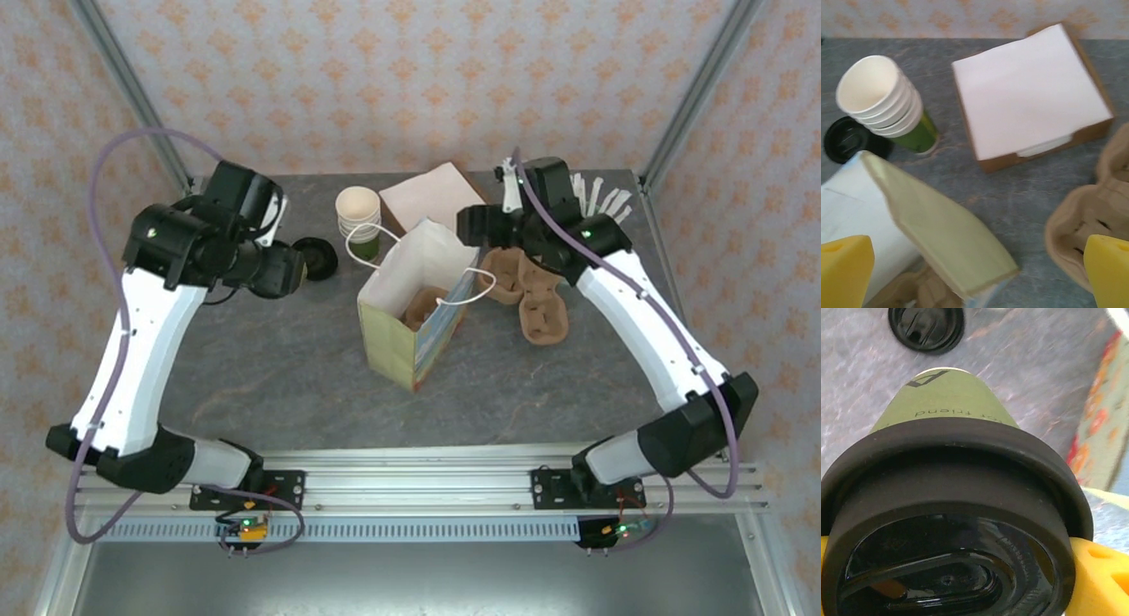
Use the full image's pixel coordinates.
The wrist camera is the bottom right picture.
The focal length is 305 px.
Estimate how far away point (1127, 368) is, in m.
0.316
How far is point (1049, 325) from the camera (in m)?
0.422
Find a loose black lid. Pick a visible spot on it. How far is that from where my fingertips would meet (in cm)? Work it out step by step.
Where the fingertips would meet: pixel (948, 554), depth ≈ 9.4 cm
Loose black lid: pixel (926, 317), depth ≈ 39.1 cm
Forward = object depth - fingertip depth = 39.1 - 9.4 = 29.7 cm
Right of the fingertips ≈ -2.5 cm
Down from the fingertips ≈ -19.6 cm
Distance = √(forward² + right² + down²) = √(29.7² + (-2.5)² + (-19.6)²) = 35.7 cm
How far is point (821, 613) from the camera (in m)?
0.080
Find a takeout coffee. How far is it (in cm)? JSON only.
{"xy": [947, 449], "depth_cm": 7.7}
